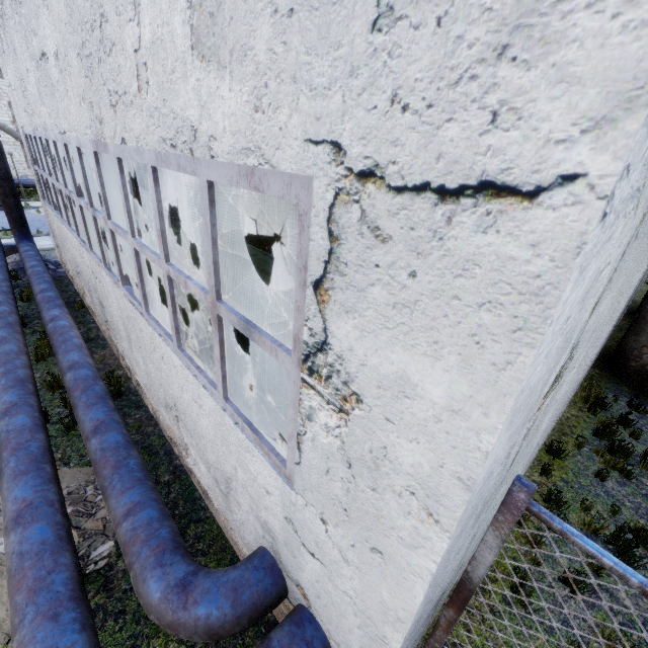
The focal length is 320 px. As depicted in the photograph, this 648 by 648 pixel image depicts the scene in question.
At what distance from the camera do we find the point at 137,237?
15.5 ft

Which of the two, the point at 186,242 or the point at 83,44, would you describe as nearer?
the point at 83,44

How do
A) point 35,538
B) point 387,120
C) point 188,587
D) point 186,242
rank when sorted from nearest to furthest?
1. point 387,120
2. point 188,587
3. point 35,538
4. point 186,242

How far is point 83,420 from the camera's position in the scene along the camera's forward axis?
519cm

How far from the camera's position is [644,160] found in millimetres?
1041

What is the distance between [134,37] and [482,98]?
10.7 ft

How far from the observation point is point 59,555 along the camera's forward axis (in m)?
3.50

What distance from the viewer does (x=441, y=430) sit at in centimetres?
147

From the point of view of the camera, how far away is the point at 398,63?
1.19 meters

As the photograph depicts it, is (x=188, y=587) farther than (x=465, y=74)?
Yes

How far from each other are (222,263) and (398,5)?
2.23 meters

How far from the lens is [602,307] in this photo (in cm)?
252

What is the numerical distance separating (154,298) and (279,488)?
7.39m

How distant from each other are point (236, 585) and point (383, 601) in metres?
1.92

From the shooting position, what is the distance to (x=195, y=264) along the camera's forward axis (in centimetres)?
658

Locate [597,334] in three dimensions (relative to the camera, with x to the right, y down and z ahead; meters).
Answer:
(3.29, 0.13, 3.89)

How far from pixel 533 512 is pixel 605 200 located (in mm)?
1344

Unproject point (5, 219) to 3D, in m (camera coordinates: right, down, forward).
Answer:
(-19.89, -6.54, 20.23)

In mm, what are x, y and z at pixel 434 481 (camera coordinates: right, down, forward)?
(542, 770, 1584)

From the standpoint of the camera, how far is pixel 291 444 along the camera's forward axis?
2684 mm

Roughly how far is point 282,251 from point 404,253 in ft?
31.3

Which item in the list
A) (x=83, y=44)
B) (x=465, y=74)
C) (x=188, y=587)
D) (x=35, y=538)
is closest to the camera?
(x=465, y=74)
